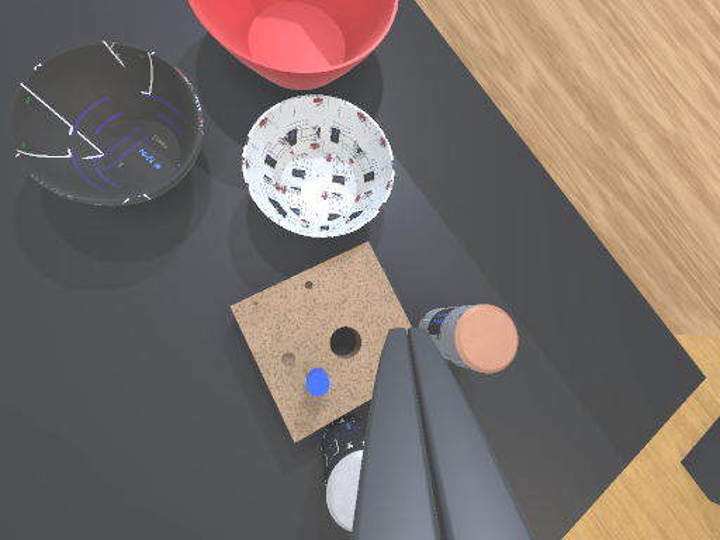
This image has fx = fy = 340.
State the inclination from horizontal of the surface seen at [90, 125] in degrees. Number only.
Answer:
49
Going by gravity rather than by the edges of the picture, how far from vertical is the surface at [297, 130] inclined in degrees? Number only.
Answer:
29
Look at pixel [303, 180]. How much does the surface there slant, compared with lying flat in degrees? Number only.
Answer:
0
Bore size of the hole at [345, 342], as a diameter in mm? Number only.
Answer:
36
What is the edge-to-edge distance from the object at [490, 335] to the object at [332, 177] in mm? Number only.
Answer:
133
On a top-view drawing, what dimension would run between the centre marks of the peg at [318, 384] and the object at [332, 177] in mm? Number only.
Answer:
239
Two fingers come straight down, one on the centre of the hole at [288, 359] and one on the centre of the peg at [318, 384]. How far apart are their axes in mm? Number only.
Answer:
38
